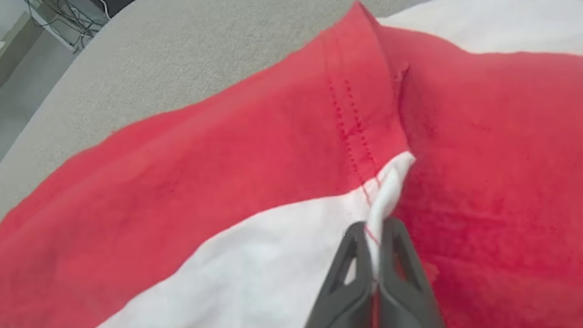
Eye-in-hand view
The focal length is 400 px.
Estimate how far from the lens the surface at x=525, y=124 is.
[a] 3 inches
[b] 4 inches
[b] 4 inches
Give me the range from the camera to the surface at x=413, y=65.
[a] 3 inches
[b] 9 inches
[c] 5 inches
[c] 5 inches
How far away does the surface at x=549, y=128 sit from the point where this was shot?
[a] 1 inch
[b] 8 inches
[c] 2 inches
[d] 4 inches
[d] 4 inches
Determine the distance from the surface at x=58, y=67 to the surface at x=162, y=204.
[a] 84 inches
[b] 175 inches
[a] 84 inches
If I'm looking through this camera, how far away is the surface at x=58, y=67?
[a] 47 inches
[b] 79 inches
[b] 79 inches
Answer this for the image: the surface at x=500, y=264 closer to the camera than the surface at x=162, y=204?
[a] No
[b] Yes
[b] Yes
